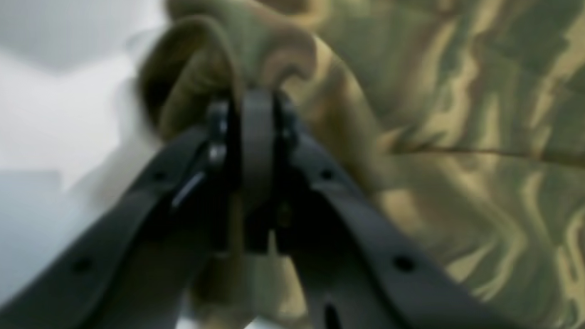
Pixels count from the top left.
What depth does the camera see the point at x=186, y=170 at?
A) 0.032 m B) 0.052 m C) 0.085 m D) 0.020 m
C)
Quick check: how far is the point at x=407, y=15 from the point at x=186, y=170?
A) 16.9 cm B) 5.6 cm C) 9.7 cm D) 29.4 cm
A)
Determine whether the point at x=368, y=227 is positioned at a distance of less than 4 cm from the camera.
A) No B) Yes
A)
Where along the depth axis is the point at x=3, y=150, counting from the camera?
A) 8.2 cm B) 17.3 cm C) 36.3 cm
B)
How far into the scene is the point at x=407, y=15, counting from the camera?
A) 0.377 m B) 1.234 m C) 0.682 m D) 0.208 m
D)
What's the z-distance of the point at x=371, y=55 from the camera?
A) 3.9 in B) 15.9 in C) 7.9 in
C)
